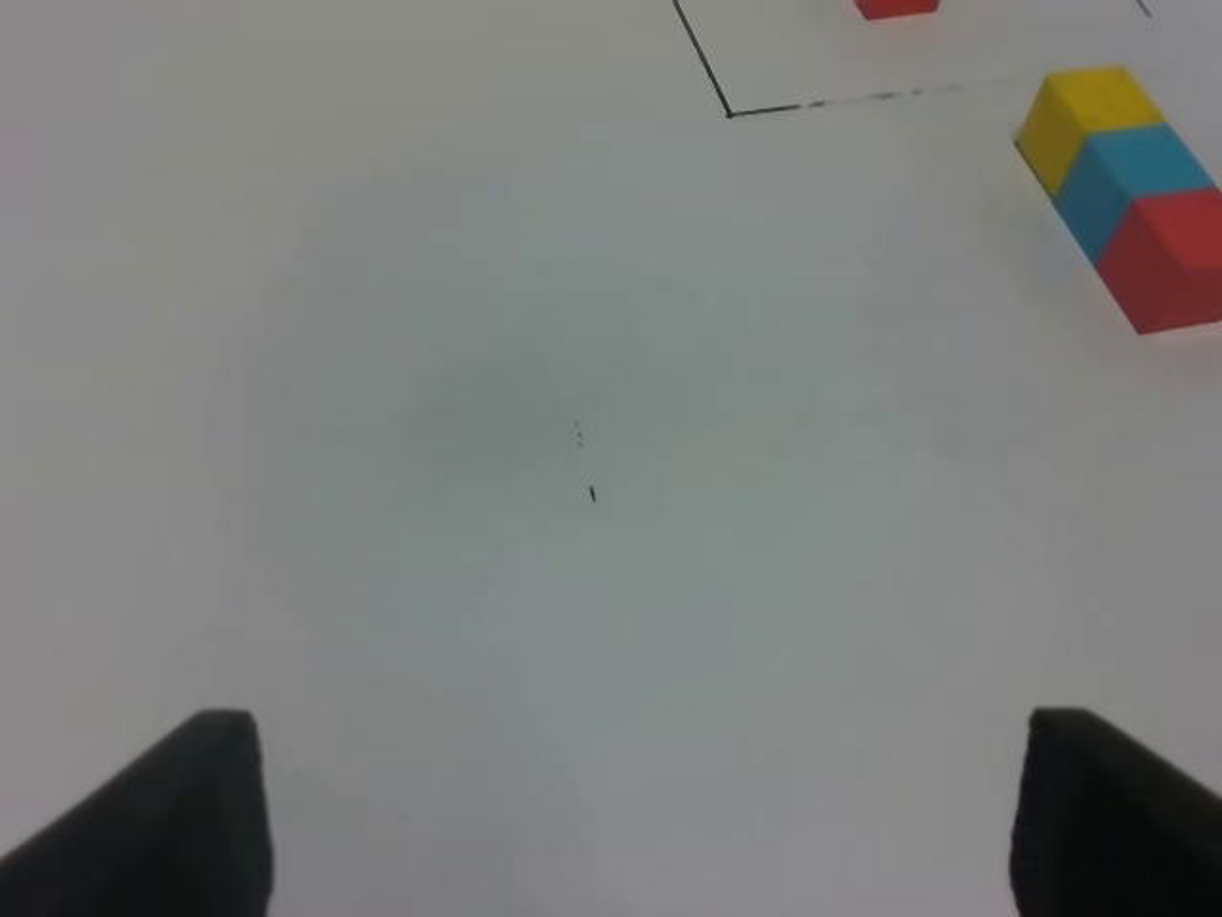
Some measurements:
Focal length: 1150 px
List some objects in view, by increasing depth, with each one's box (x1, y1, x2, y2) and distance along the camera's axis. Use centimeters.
- red block: [1098, 187, 1222, 334]; 44.9 cm
- blue block: [1054, 124, 1212, 266]; 46.5 cm
- yellow block: [1018, 67, 1165, 197]; 48.8 cm

